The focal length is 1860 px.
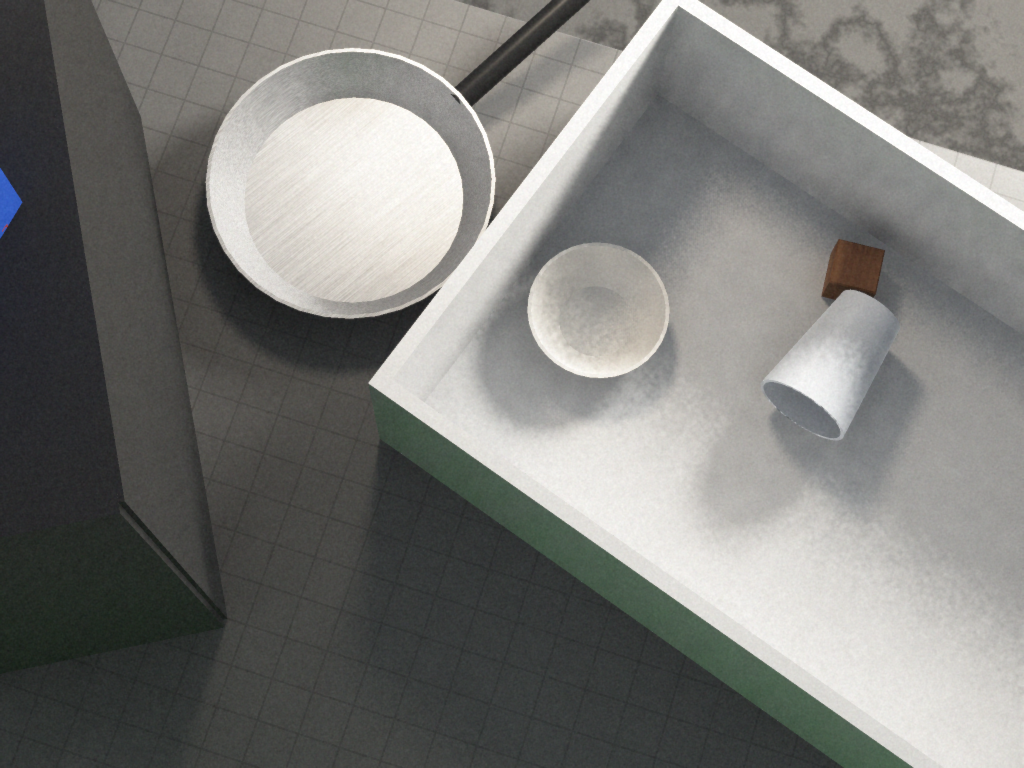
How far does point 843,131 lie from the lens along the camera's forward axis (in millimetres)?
1461

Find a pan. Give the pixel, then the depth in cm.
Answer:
[359, 175], 159.1 cm

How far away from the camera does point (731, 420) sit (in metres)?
1.54

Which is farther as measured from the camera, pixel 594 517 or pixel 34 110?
pixel 594 517

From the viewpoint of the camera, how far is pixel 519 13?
7.939 feet

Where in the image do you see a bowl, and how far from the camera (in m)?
[598, 310], 1.560 m

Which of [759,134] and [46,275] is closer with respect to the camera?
[46,275]

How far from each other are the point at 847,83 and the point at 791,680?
1.26m

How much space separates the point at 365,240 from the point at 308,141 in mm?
103

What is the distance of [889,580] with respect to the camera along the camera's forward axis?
1.51 metres

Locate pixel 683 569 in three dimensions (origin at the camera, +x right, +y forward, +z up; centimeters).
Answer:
(13.9, 150.7, -15.0)

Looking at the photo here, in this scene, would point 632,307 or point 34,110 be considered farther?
point 632,307

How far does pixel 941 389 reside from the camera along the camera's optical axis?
1551 mm

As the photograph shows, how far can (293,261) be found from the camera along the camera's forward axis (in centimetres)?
156.9

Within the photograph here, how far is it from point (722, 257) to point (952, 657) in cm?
38.0

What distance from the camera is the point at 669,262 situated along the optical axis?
5.172 feet

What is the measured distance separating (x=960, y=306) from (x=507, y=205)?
42.0 centimetres

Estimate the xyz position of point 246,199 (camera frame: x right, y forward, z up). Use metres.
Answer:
(-0.226, 1.583, 0.157)

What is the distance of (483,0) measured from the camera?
7.952 feet
